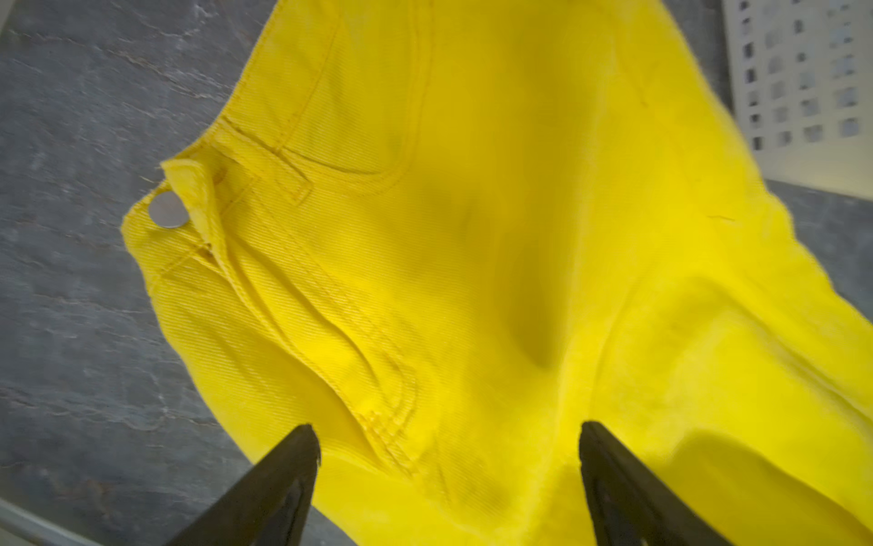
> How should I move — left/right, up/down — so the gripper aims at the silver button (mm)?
Shift it 124 millimeters left and 47 millimeters up.
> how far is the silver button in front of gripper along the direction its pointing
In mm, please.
Approximately 73 millimeters.
